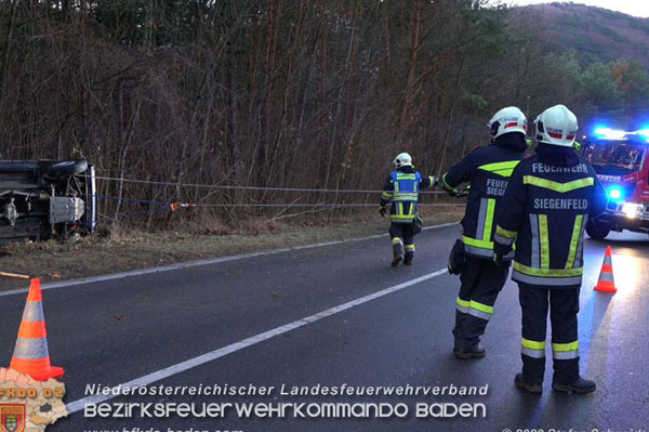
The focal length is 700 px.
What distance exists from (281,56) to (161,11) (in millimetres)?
3243

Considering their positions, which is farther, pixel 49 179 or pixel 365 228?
pixel 365 228

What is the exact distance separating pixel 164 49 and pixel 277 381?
40.1ft

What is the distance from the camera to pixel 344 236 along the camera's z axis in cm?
1614

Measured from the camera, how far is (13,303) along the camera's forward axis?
23.8 ft

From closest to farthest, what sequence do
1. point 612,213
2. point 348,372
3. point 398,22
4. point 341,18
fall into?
point 348,372 < point 612,213 < point 341,18 < point 398,22

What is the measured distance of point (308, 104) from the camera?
64.7 ft

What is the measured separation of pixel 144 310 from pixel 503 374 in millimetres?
3737

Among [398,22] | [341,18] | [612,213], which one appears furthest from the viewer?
[398,22]

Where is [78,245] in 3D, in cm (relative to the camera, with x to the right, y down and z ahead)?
(-387, 46, 1108)

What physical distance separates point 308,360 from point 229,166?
11.9 meters

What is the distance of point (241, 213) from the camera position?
1665cm

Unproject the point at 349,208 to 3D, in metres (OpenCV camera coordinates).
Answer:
(0.75, -0.22, 20.91)

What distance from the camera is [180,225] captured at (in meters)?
14.6

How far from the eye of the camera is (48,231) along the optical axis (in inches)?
430

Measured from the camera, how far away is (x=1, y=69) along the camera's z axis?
487 inches

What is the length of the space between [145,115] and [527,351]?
37.1 ft

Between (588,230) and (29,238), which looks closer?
(29,238)

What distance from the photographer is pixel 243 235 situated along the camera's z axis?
14.9m

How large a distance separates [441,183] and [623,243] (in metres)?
13.3

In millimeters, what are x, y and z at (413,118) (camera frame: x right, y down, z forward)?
(3253, -3549, 25709)

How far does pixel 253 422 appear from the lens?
14.5 ft

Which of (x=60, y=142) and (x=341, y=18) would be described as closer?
(x=60, y=142)
